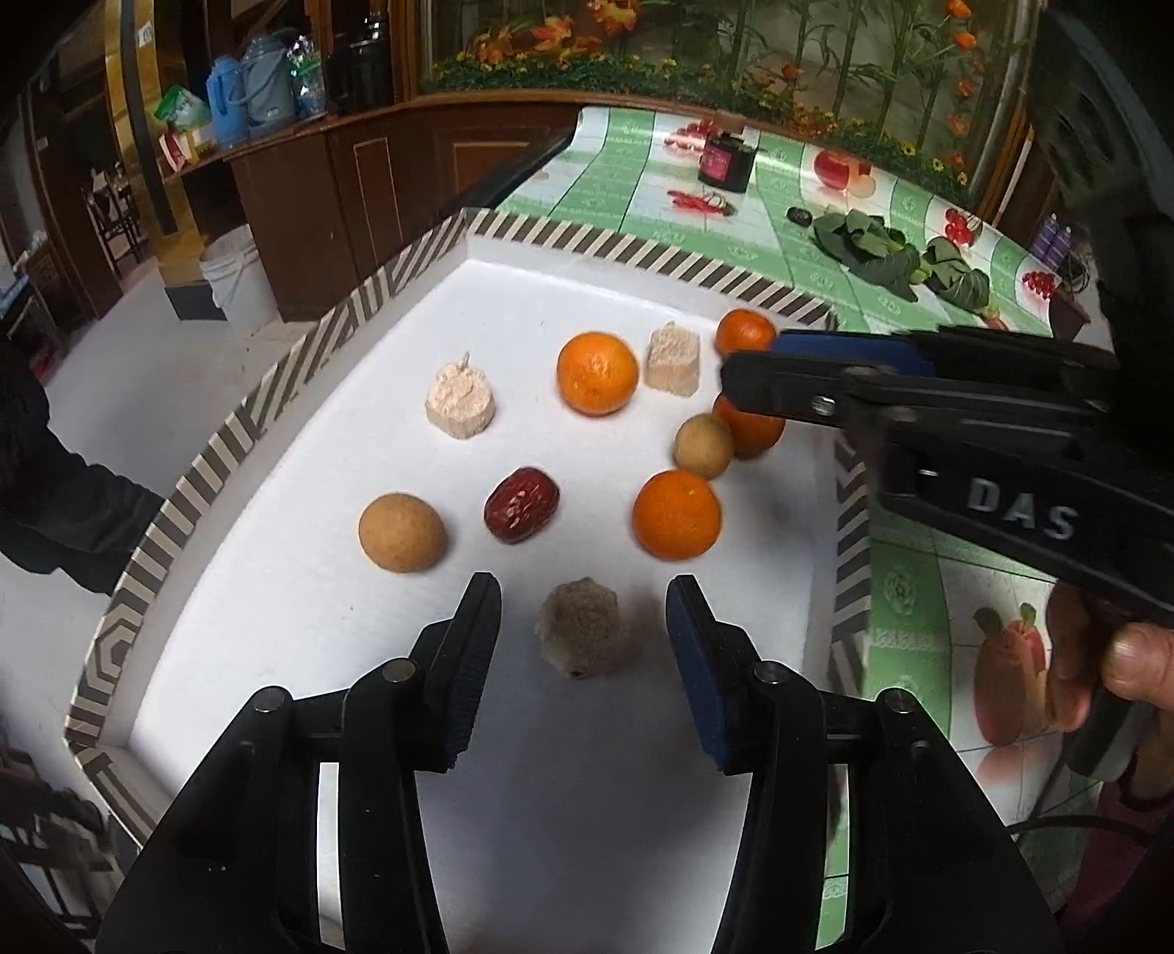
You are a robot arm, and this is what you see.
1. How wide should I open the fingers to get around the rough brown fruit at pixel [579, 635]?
0.025 m.
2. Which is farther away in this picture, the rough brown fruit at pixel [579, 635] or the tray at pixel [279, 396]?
The tray.
